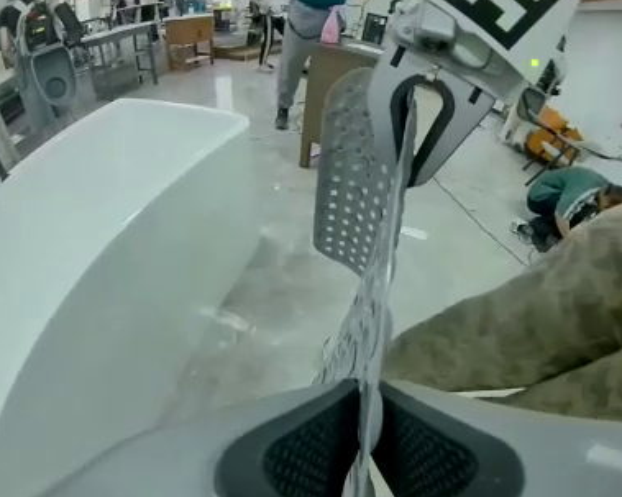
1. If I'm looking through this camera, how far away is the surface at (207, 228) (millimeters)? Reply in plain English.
From the lens, the surface at (207, 228) is about 749 millimetres away.
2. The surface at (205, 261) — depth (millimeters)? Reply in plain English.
The estimated depth of the surface at (205, 261) from the camera is 791 millimetres.
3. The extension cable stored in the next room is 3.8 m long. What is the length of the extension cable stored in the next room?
The extension cable is 3.8 m long.
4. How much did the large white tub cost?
Can't tell from the photo.
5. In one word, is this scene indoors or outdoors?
Indoors
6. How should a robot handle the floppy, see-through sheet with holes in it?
Grip it firmly by its edges and move it slowly so it doesn't fold or slip.
